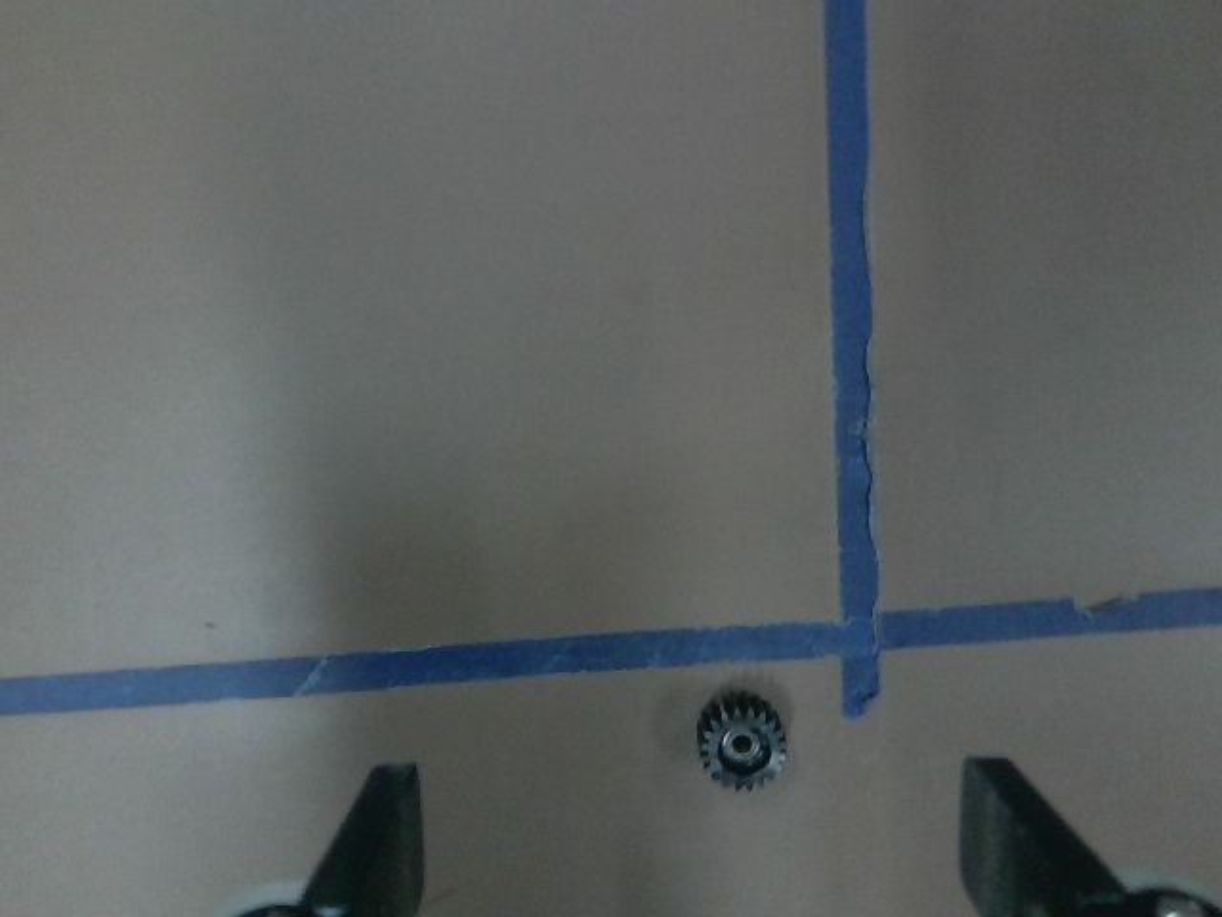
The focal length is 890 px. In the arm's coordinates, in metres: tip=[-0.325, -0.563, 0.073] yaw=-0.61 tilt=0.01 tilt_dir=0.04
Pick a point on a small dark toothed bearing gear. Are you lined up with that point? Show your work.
Small dark toothed bearing gear: pixel (739, 734)
Spot straight below the gripper: (663, 658)
Error right in the picture ≈ 0.019 m
Error up in the picture ≈ -0.020 m
Picture right, in the arm's axes = (cos(yaw), sin(yaw)) = (cos(-0.61), sin(-0.61)) = (0.820, -0.573)
Picture up, in the arm's axes = (-sin(yaw), cos(yaw)) = (0.573, 0.820)
Move = error right · picture right + error up · picture up = 0.019 · (0.820, -0.573) + (-0.020) · (0.573, 0.820) = (0.004, -0.027) m
Target = tip + move = (-0.325, -0.563) + (0.004, -0.027) = (-0.321, -0.590) m
Distance to move = √(0.004² + (-0.027)²) = 0.027 m
Lined up (within 0.02 m)? 0.027 ≥ 0.02, so no
